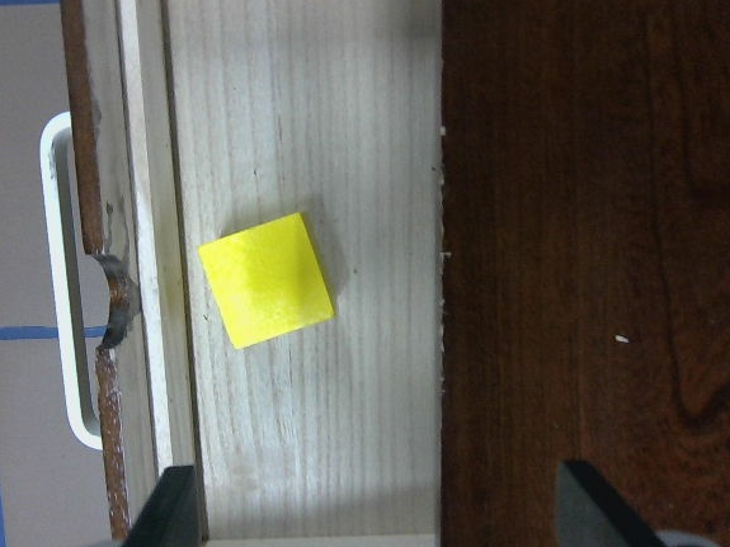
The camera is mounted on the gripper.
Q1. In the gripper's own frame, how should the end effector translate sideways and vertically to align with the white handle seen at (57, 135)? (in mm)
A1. Left: 140 millimeters / up: 105 millimeters

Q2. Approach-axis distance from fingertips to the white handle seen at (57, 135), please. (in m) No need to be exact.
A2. Approximately 0.13 meters

